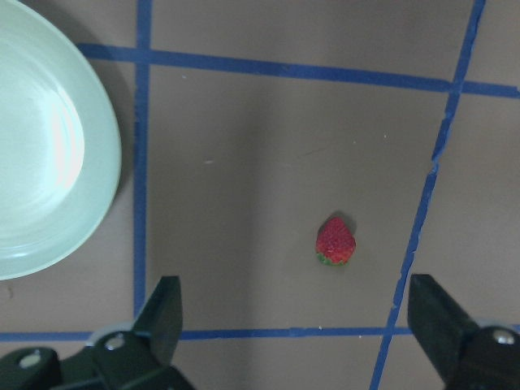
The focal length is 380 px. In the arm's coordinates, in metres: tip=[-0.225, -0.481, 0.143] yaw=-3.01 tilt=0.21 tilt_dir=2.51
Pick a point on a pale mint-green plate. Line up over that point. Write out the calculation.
Pale mint-green plate: at (60, 144)
Going straight down, the gripper lands at: (255, 177)
Error right in the picture ~ -0.137 m
Error up in the picture ~ 0.035 m
Picture right, in the arm's axes = (cos(yaw), sin(yaw)) = (cos(-3.01), sin(-3.01)) = (-0.991, -0.131)
Picture up, in the arm's axes = (-sin(yaw), cos(yaw)) = (0.131, -0.991)
Move = error right * picture right + error up * picture up = -0.137 * (-0.991, -0.131) + 0.035 * (0.131, -0.991) = (0.140, -0.017) m
Target = tip + move = (-0.225, -0.481) + (0.140, -0.017) = (-0.085, -0.498) m
Length of the move = sqrt(0.140**2 + (-0.017)**2) = 0.141 m
Lined up to begin with (within 0.02 m)? 0.141 >= 0.02, so no
